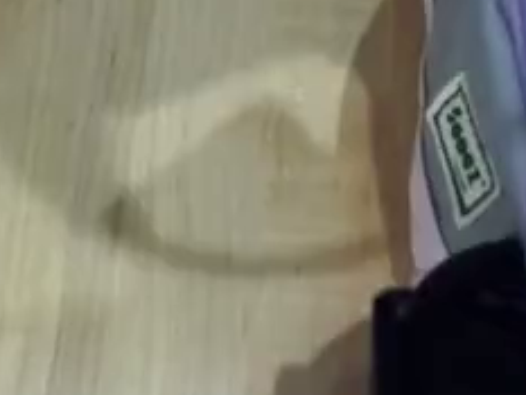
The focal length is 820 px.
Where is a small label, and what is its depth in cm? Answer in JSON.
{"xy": [468, 170], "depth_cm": 21.1}
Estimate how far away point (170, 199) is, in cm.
27.9
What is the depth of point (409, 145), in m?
0.302
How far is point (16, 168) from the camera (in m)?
0.275
